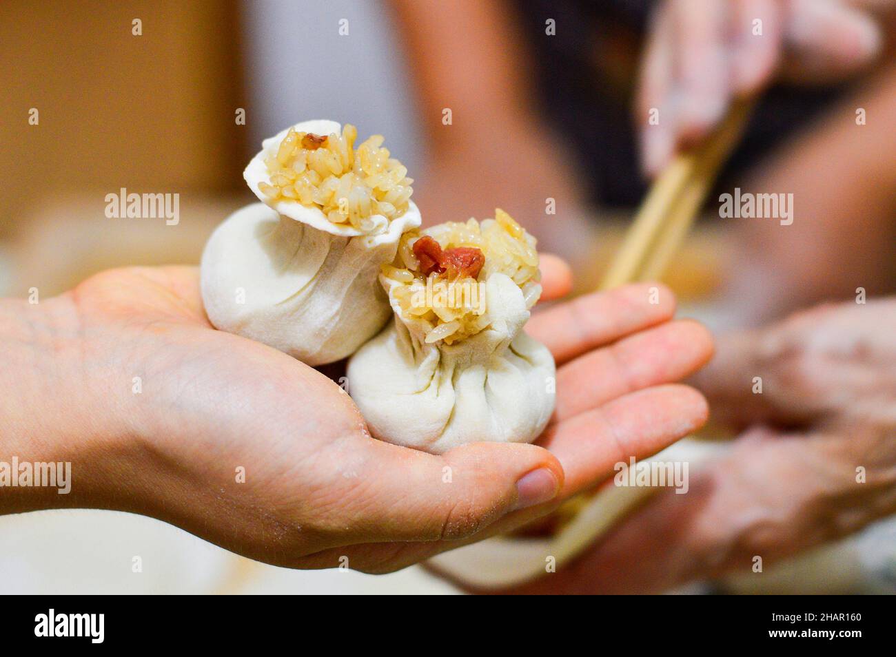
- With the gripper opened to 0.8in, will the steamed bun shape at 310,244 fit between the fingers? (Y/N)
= N
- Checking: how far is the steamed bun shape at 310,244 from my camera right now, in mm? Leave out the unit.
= 278
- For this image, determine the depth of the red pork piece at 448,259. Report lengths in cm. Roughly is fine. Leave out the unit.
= 27
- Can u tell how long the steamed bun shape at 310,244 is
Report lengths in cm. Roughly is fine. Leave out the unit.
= 6
